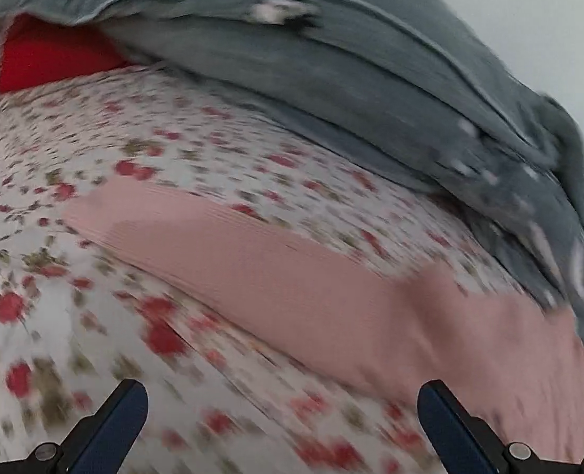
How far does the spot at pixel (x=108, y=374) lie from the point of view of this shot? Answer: 12.9 cm
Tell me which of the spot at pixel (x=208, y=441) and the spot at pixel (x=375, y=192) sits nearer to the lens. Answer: the spot at pixel (x=208, y=441)
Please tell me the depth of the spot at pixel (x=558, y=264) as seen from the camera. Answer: 31.2 cm
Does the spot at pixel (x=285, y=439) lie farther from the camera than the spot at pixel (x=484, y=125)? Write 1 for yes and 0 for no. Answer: 0
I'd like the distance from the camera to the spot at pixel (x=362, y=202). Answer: 34.2 cm
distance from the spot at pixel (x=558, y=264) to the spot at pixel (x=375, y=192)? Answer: 26.4 cm
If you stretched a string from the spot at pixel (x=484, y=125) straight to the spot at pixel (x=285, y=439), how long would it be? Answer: 37.6 cm
